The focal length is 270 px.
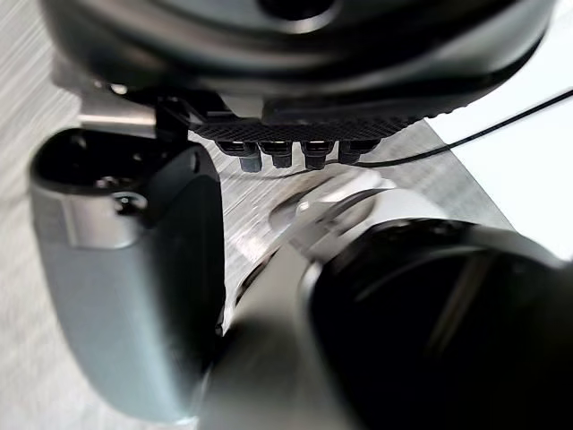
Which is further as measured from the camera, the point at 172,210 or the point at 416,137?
the point at 416,137

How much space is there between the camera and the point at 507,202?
0.592 meters

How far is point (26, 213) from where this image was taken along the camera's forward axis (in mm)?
593

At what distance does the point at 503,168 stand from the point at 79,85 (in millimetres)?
708

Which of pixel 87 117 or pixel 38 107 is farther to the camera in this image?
pixel 38 107

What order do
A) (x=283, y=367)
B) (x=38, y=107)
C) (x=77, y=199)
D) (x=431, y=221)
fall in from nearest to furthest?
(x=77, y=199)
(x=283, y=367)
(x=431, y=221)
(x=38, y=107)

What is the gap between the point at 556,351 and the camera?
0.172 ft

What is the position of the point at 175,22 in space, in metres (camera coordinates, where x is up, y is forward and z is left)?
(0.027, 0.037, 0.016)

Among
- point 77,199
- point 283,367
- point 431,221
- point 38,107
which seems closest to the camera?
point 77,199

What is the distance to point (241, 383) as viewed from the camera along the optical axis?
0.070m

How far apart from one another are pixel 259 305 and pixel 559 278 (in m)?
0.080

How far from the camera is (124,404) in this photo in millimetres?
64

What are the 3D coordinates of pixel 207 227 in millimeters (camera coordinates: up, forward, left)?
(-2, 61, 19)

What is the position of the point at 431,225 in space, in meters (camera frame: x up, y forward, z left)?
(-0.002, 0.095, -0.049)

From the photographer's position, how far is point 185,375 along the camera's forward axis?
0.198ft

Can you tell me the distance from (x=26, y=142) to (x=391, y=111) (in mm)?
812

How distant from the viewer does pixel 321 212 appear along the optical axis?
0.186 m

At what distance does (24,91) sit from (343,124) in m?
0.827

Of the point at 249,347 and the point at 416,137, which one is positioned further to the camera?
the point at 416,137

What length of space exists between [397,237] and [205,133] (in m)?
0.068

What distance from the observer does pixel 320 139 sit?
86 millimetres

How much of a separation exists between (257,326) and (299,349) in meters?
0.017

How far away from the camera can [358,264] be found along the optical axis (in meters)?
0.088
